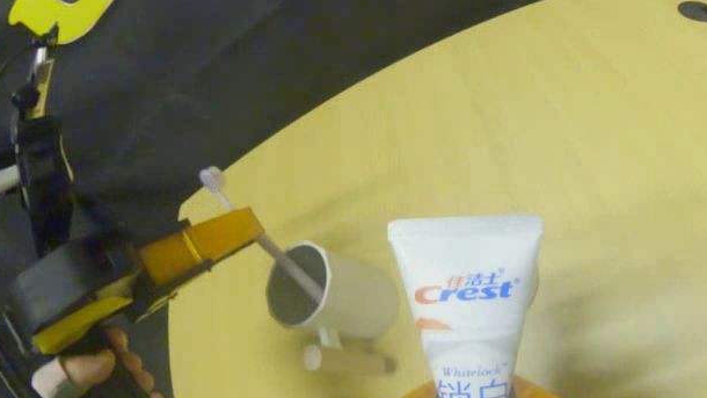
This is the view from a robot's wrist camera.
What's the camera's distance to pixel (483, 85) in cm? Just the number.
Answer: 44.6
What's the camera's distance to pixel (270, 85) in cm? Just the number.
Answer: 69.6
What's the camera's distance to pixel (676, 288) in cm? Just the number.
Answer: 20.2
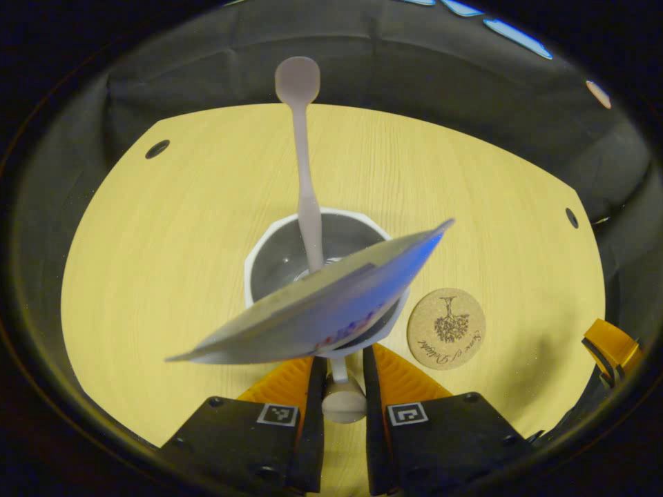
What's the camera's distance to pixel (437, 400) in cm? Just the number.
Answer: 6.2
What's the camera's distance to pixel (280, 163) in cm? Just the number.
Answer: 25.1
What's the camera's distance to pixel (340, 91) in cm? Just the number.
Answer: 34.5
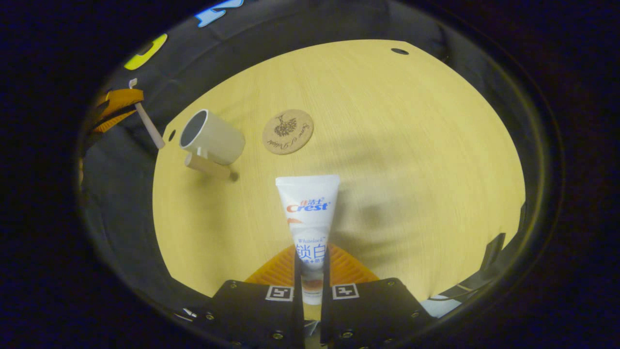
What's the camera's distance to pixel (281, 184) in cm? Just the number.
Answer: 9.9
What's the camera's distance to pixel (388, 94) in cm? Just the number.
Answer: 22.2
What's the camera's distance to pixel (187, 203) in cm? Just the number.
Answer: 32.3
